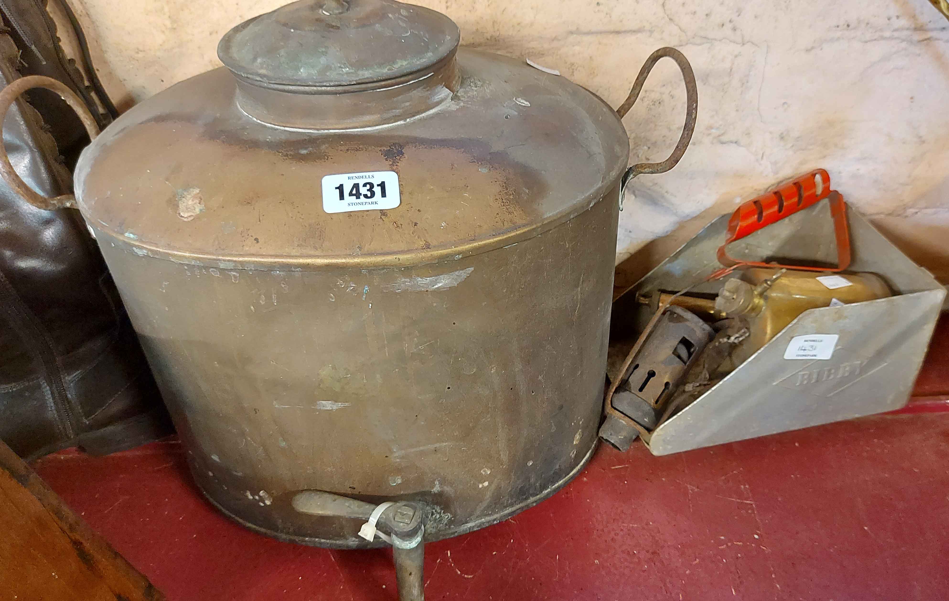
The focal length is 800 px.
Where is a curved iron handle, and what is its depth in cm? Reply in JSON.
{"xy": [688, 113], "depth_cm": 63.2}
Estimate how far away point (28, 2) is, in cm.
67.4
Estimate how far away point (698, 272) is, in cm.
87.8
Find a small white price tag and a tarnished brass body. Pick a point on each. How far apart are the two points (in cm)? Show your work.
Small white price tag: at (361, 191), depth ≈ 52.1 cm
Tarnished brass body: at (368, 292), depth ≈ 52.9 cm
Gap across the image ≈ 6.5 cm
Depth gap = 52.9 - 52.1 = 0.8 cm
Total distance = √(gap across the image² + depth gap²) = √(6.5² + 0.8²) = 6.5 cm
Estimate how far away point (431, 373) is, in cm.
58.2
